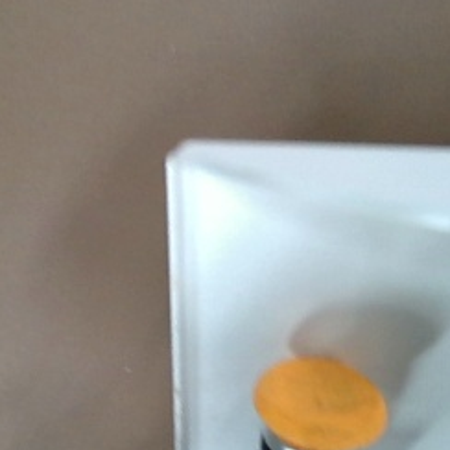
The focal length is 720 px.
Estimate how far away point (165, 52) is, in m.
0.402
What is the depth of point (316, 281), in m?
0.195
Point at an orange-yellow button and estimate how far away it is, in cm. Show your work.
Position in the image: (319, 404)
Edges: (255, 407), (386, 407)
Size in the image = 386 - 255 = 131 px
Actual size ≈ 3.6 cm
Depth = focal length * actual size / size in the image = 720 * 3.6 / 131 = 19.8 cm
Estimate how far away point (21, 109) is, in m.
0.434
